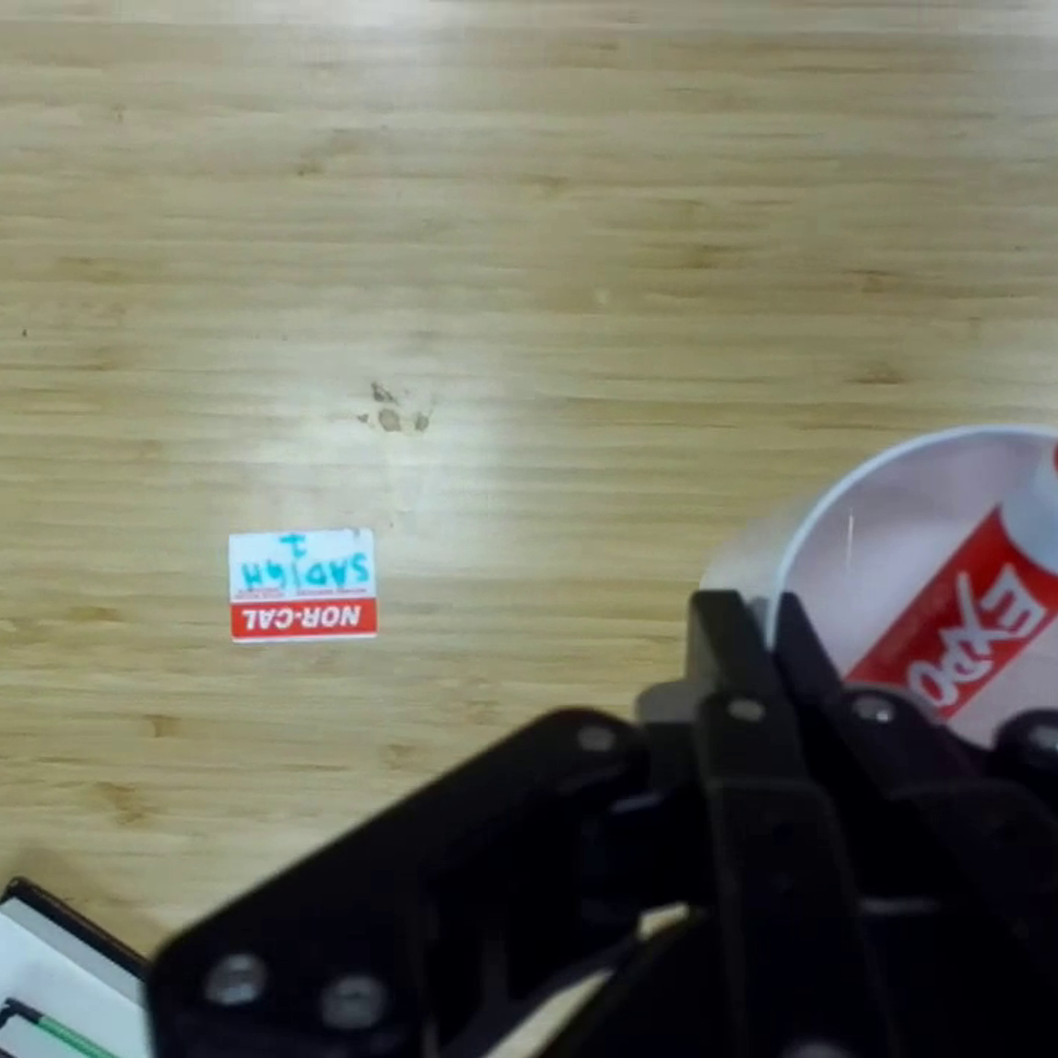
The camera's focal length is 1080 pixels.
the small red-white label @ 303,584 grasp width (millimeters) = 51
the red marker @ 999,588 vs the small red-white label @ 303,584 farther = small red-white label
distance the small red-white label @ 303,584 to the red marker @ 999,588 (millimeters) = 270
